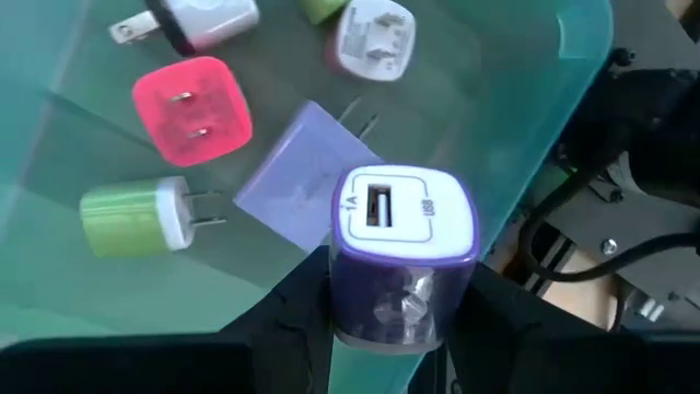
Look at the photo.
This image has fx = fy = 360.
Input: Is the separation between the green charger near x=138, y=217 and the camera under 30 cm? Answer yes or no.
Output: yes
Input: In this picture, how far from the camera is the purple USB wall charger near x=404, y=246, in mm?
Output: 65 mm
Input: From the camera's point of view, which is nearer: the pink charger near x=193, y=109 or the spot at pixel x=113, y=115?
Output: the pink charger near x=193, y=109
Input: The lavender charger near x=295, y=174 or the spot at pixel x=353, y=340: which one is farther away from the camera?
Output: the lavender charger near x=295, y=174
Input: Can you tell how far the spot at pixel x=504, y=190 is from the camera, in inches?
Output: 6.4 in
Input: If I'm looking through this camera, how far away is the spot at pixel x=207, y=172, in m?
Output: 0.170 m
